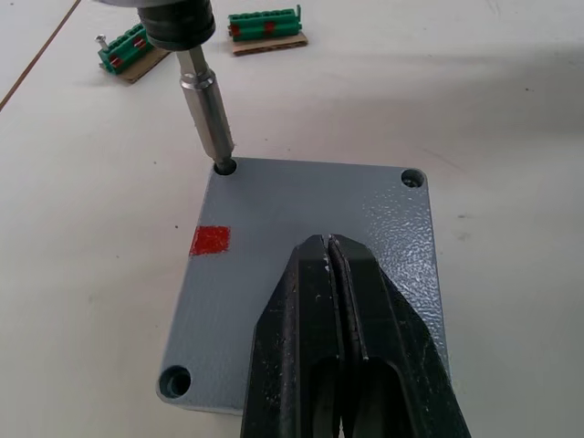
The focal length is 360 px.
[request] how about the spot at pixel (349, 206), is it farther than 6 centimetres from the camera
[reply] yes
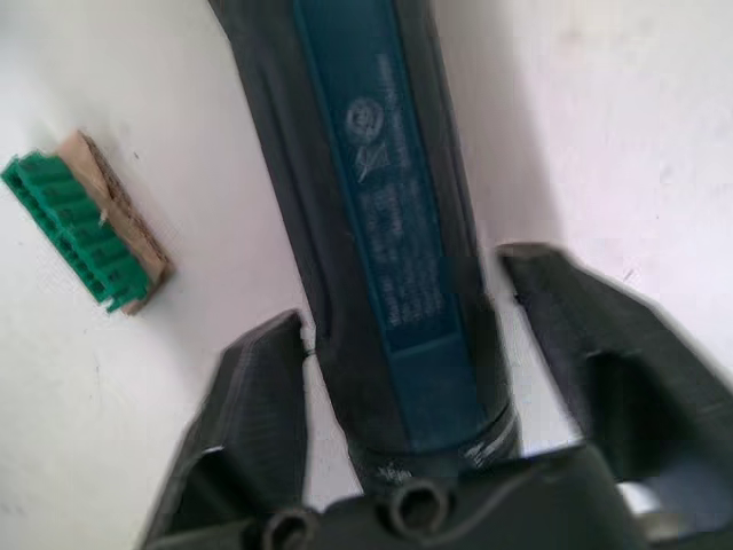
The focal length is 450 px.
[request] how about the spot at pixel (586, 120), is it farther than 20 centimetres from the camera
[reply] no
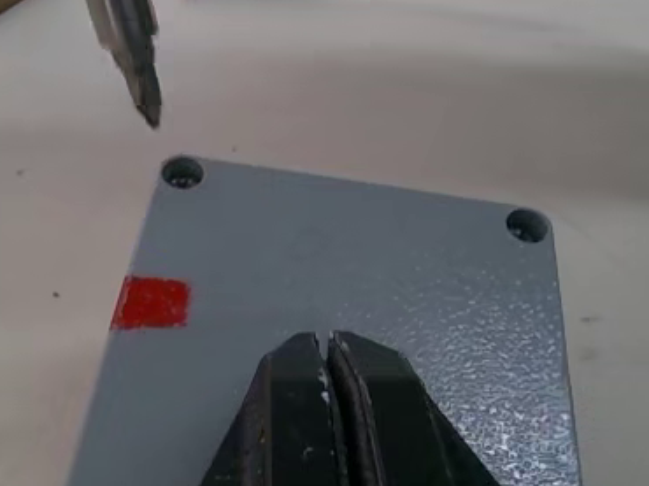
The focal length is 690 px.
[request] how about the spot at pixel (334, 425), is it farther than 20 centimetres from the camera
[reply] no
